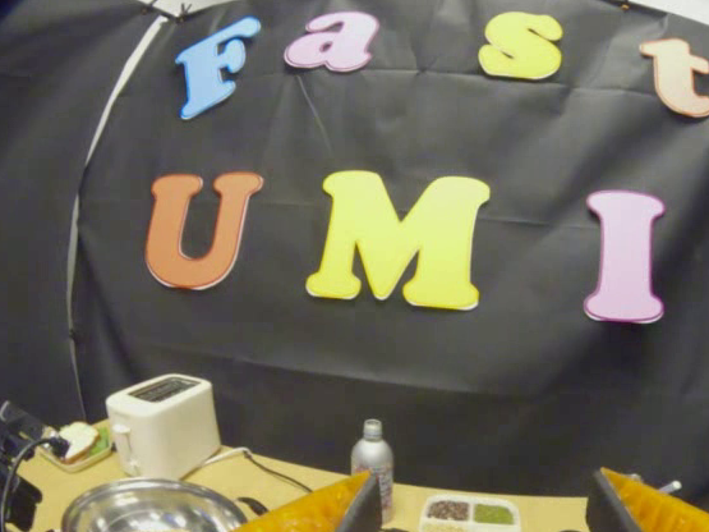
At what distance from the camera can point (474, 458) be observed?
2.431ft

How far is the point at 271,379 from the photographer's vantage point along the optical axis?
34.89 inches

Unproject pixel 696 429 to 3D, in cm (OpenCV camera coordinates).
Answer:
(69.6, 37.9, 57.1)

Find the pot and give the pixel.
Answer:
(146, 512)

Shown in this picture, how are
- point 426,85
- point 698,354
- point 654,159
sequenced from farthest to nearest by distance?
1. point 426,85
2. point 654,159
3. point 698,354

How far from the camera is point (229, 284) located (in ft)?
3.097

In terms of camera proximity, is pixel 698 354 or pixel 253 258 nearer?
pixel 698 354

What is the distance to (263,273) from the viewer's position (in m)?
0.923

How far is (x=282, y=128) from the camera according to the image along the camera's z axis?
0.974 m

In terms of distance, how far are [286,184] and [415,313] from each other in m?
0.450

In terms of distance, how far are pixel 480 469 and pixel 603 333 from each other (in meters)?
0.419

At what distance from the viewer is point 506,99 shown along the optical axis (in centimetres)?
83.6

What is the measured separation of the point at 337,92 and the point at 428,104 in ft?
0.767

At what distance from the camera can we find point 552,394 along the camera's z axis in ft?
2.322

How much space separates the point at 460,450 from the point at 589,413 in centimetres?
28.6

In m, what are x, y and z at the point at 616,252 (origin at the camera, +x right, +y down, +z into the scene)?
(0.512, -0.045, 0.700)

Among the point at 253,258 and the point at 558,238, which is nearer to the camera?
the point at 558,238

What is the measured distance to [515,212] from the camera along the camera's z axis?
790 millimetres
